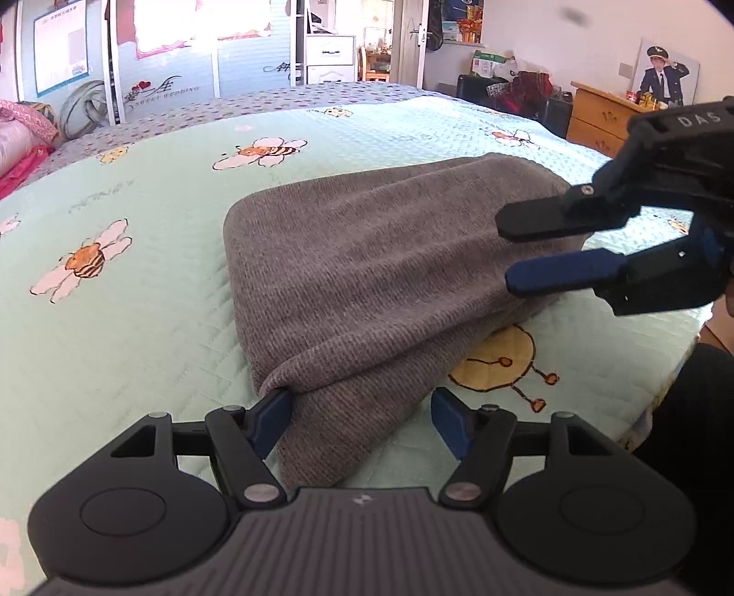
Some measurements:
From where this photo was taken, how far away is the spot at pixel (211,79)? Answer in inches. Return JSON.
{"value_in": 66.6}
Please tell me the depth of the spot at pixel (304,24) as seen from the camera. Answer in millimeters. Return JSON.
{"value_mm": 1694}
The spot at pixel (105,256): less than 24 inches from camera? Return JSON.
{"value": true}
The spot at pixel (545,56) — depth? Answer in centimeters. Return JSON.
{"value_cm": 146.9}
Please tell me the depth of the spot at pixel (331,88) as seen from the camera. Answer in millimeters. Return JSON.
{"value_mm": 1208}
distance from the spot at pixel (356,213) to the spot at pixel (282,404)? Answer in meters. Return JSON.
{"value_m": 0.137}
